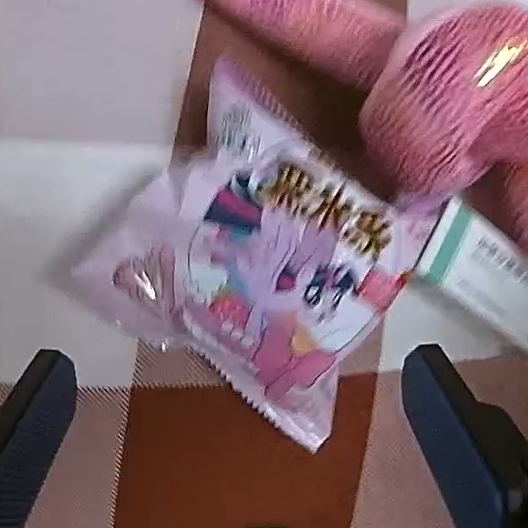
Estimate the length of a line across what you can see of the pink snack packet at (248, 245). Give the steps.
Physical size ≈ 9.5 cm
Opposite edges: (154, 179), (371, 331)
Size in the image = √((371 - 154)² + (331 - 179)²) = 265 px
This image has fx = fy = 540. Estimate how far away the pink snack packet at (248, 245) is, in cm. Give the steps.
Depth = focal length · physical size / size in the image = 540 · 9.5 / 265 = 19.4 cm
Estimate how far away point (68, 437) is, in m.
0.199
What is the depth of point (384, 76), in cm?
17.8
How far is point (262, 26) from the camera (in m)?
0.225
